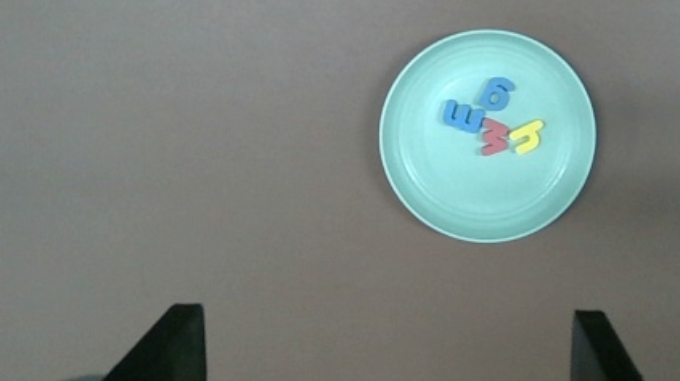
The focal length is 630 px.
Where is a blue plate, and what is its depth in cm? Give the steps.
Pixel: (486, 134)
Endpoints: (380, 136), (595, 136)
Size in the image = 595 - 380 = 215 px
Actual size: about 20.0 cm
Distance from the camera = focal length * actual size / size in the image = 630 * 20.0 / 215 = 58.6 cm
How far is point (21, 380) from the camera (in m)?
0.65
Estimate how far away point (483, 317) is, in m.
0.62
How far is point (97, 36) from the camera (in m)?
0.61
